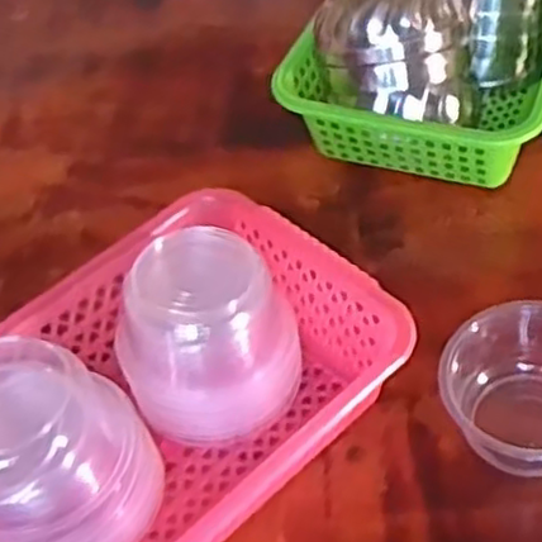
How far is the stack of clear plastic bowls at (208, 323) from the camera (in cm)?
56.3
